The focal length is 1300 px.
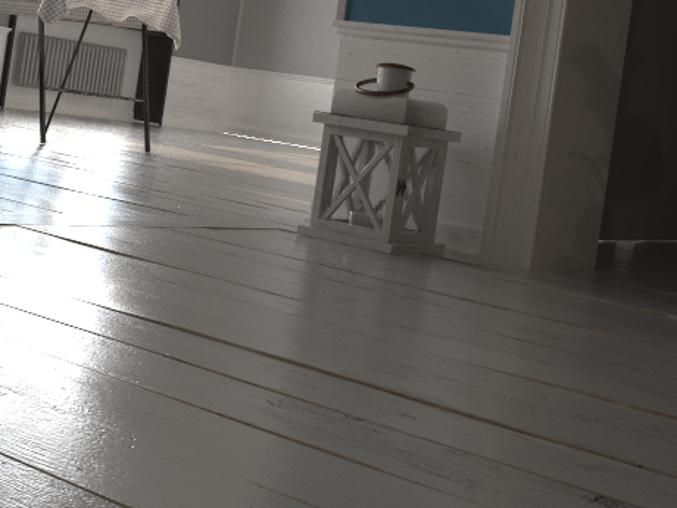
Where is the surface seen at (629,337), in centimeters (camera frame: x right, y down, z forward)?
(53, 15, 248)

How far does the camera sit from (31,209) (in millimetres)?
3025

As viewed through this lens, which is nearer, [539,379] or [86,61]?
[539,379]

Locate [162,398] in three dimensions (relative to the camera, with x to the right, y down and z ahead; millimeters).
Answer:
(-190, 155, 1426)

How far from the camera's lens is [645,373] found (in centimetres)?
212

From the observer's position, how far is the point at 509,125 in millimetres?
3430

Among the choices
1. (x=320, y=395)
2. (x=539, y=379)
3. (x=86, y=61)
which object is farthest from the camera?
(x=86, y=61)

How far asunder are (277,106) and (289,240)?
8131 millimetres

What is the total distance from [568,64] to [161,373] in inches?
84.2

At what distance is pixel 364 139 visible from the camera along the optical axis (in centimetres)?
337

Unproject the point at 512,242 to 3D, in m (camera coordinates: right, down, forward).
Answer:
(0.45, -0.04, 3.45)

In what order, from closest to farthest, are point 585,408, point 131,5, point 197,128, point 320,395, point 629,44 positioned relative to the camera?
point 320,395, point 585,408, point 629,44, point 131,5, point 197,128

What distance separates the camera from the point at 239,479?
1180 mm

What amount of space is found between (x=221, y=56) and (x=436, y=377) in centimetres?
987

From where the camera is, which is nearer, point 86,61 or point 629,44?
point 629,44

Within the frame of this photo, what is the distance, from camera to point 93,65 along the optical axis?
10375 mm

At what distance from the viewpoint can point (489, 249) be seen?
346 centimetres

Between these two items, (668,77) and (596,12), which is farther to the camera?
(668,77)

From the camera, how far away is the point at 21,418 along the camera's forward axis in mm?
1250

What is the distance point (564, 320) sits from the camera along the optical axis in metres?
2.57

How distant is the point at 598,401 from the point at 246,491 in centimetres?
79

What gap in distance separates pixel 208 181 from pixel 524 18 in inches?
72.0

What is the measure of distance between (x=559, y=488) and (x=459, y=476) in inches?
3.9
